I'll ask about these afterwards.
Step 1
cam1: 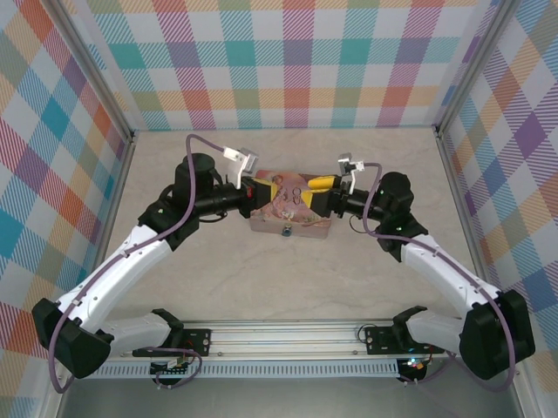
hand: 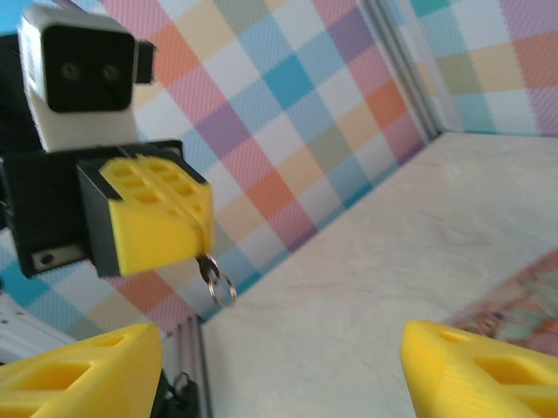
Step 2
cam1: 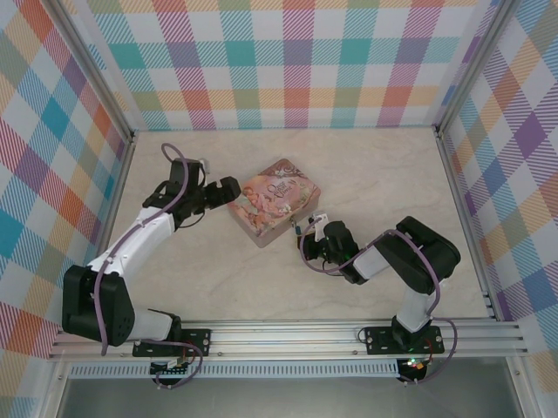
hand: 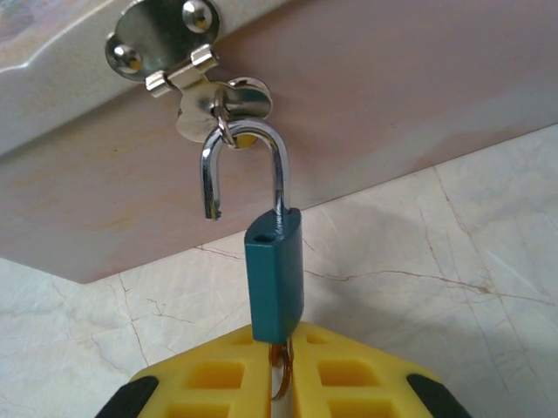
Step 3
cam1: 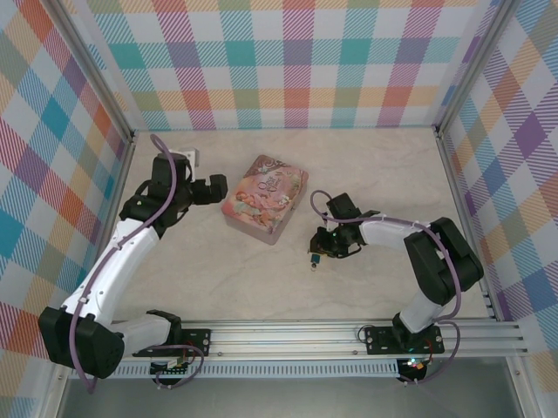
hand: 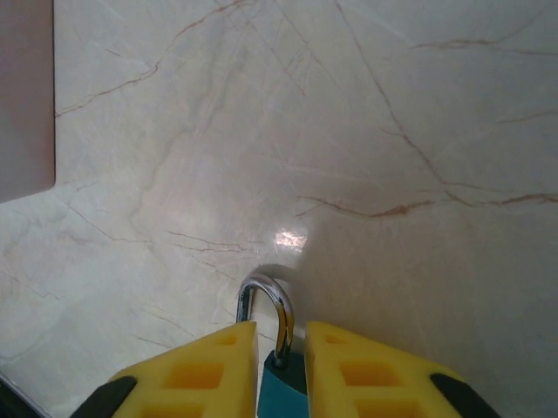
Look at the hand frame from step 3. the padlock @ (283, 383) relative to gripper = 0.001 m to the right / 0.009 m down / 0.007 m back
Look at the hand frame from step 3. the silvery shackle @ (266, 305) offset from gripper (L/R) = 0.004 m to the left
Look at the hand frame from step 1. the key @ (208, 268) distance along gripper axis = 0.053 m
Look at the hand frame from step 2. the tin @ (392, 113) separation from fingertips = 0.067 m
